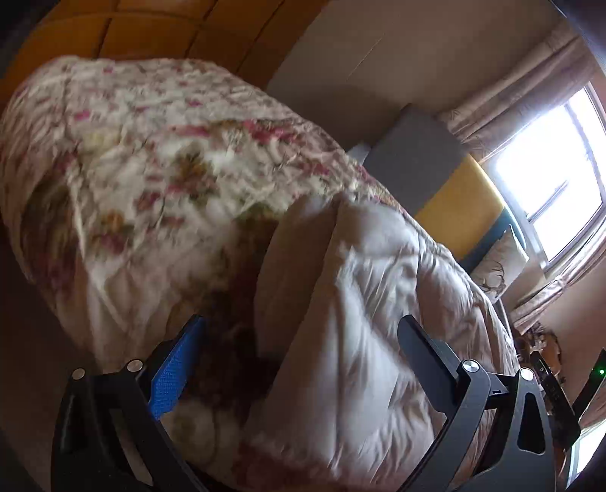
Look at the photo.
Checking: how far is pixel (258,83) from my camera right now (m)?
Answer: 1.152
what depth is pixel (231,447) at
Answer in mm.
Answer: 92
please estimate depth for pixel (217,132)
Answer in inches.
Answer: 10.8
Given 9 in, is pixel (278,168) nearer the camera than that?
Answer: no
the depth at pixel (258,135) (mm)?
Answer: 338
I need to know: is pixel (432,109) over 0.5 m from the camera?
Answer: yes
